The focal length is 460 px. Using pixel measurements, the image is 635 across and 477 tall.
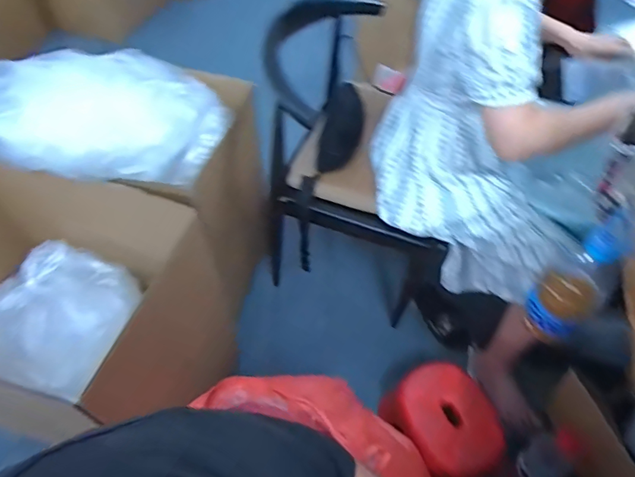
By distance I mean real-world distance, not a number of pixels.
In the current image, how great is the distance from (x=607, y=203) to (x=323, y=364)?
35.07 inches

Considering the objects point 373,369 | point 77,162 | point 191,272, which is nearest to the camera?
point 77,162

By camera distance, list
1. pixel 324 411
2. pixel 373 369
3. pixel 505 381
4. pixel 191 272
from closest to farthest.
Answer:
pixel 324 411 → pixel 191 272 → pixel 505 381 → pixel 373 369

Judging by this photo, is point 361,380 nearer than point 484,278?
No

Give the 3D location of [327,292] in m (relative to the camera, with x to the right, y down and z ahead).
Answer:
(0.030, 0.156, 1.325)

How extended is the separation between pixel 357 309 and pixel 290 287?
0.203 m

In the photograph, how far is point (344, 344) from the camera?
51.50 inches

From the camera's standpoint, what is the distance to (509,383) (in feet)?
3.581

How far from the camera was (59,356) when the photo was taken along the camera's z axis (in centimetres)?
91.8

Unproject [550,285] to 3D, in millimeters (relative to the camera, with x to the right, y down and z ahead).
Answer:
(362, 73, 702)

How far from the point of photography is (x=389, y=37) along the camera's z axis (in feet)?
5.422

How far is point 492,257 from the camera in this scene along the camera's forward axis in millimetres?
976

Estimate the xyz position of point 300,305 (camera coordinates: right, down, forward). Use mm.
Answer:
(-47, 192, 1335)

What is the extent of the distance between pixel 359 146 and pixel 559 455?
81.3 cm

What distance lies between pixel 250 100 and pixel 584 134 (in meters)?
0.672

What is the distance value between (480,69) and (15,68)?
0.839 m

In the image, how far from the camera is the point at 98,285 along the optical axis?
3.160 ft

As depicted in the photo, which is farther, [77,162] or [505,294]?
[505,294]

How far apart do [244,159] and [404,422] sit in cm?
69.8

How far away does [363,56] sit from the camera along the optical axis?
1714 millimetres

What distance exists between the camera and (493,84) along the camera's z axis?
2.286 feet

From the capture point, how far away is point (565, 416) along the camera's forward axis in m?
0.941

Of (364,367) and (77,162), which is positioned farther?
(364,367)
